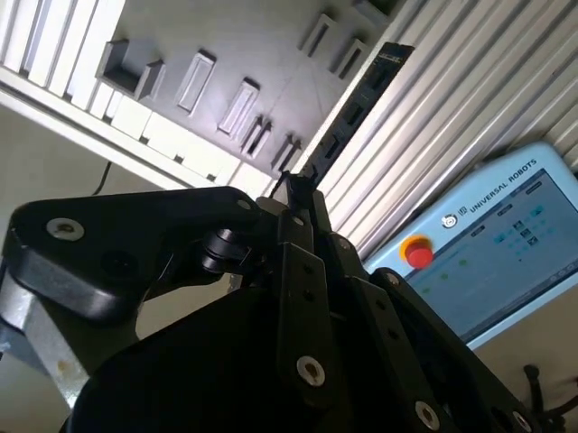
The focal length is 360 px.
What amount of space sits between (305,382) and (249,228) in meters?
0.06

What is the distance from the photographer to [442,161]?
397 millimetres

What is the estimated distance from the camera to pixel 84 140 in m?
0.37

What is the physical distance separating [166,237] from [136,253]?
0.038 feet

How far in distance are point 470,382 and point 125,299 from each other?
0.258ft

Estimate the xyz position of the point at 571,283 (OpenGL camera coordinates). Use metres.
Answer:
(0.357, -0.086, -0.445)

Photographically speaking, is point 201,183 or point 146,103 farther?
point 201,183

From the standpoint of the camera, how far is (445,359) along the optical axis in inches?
3.61

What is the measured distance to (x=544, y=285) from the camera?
45.0 centimetres

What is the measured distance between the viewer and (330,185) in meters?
0.41

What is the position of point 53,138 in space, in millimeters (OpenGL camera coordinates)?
(-244, 81, -369)

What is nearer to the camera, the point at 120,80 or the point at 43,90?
the point at 120,80

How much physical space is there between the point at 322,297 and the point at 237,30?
0.30m

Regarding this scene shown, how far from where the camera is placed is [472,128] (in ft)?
1.24

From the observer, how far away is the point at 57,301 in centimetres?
6.5

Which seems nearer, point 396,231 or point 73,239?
point 73,239

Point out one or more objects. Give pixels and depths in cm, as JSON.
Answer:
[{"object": "pendant", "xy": [488, 253], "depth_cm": 42.6}]

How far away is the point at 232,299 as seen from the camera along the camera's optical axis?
0.267 feet
